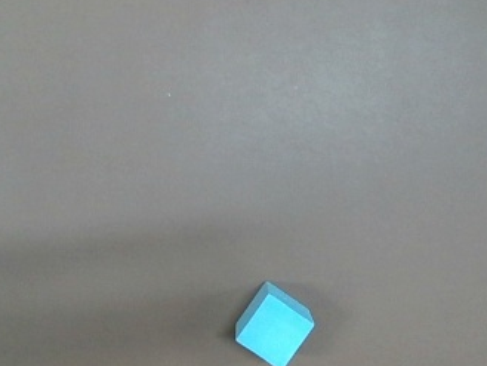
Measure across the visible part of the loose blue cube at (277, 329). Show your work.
True span ≈ 6.7 cm
Edges: (247, 308), (301, 345)
Span in pixels = sqrt((301 - 247)^2 + (345 - 308)^2) = 65 px
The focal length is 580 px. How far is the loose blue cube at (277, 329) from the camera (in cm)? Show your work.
Distance from the camera = focal length * true span / span in pixels = 580 * 6.7 / 65 = 59.8 cm
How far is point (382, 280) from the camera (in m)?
0.646
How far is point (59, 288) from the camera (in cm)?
64.0
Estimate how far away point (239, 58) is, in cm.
61.9
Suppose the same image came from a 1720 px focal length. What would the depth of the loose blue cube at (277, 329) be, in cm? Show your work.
Distance from the camera = focal length * true span / span in pixels = 1720 * 6.7 / 65 = 177.3 cm
